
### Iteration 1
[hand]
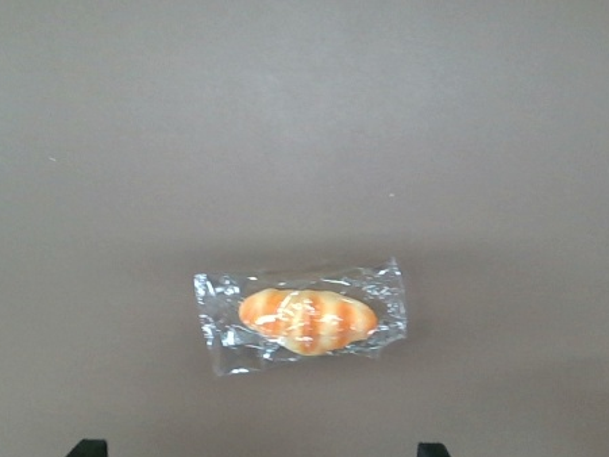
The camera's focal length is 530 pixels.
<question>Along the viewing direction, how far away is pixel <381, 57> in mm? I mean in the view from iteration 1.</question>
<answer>Maybe 485 millimeters.</answer>

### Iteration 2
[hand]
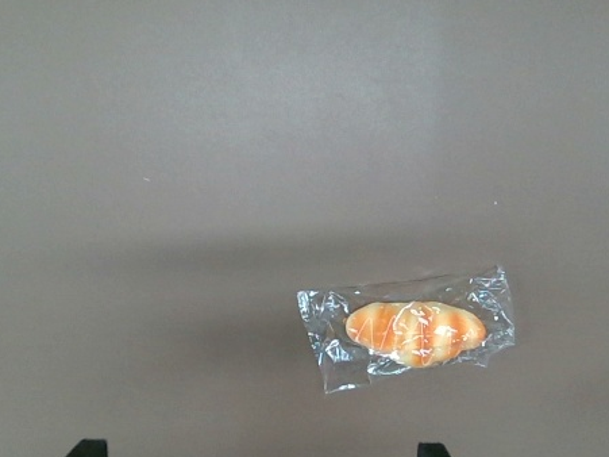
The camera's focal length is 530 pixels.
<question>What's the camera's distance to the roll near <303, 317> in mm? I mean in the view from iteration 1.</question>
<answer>I'd estimate 482 millimeters.</answer>
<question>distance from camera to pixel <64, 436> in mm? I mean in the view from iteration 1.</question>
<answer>That's 542 millimeters.</answer>
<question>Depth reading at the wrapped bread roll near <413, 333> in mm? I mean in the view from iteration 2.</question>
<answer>The wrapped bread roll near <413, 333> sits about 479 millimeters away.</answer>
